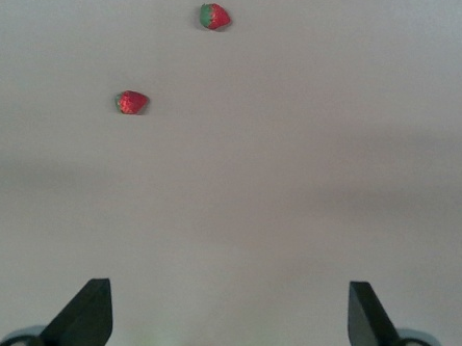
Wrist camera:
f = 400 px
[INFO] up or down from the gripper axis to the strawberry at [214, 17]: up
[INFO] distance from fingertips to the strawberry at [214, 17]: 41 cm
